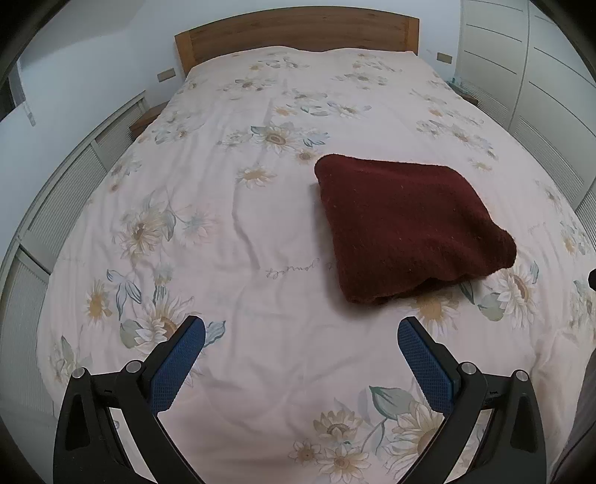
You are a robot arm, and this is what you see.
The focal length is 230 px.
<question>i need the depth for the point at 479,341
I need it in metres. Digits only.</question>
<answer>0.224</answer>
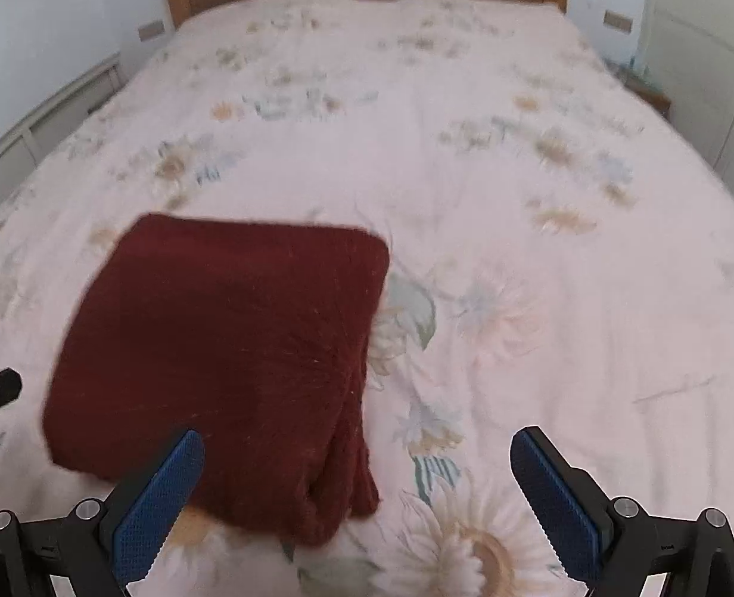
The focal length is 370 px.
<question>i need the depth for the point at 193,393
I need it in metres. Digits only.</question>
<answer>0.186</answer>
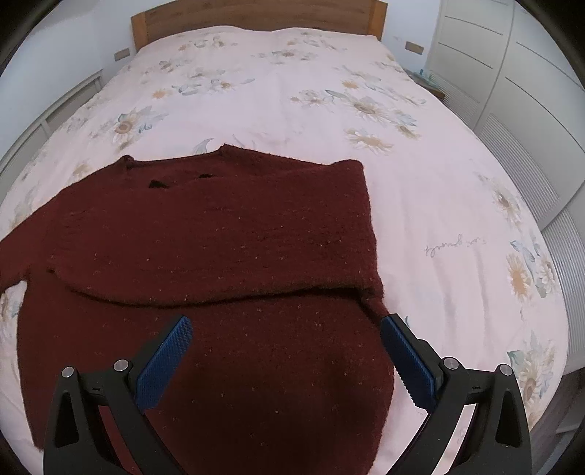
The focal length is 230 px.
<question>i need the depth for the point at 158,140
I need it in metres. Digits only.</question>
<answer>0.319</answer>
